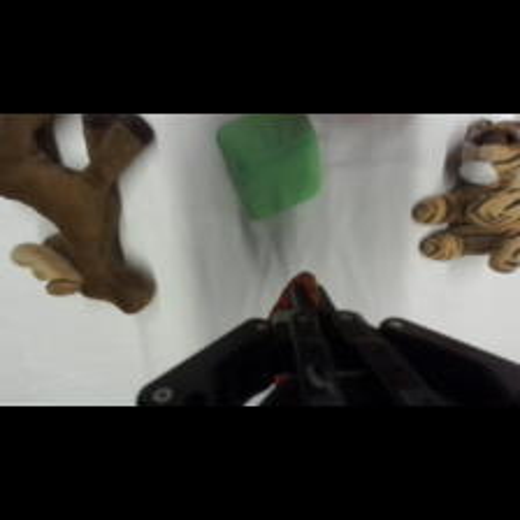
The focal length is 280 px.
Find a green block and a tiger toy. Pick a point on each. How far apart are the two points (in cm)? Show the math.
Green block: at (272, 159), depth ≈ 24.3 cm
Tiger toy: at (484, 214), depth ≈ 24.6 cm
Offset in the image plane ≈ 19.2 cm
Depth offset = 24.6 − 24.3 = 0.3 cm
Straight-line distance = √(offset in the image plane² + depth offset²) = √(19.2² + 0.3²) = 19.2 cm
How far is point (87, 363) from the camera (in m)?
0.339
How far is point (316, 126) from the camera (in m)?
0.278
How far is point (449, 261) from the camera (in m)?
0.324
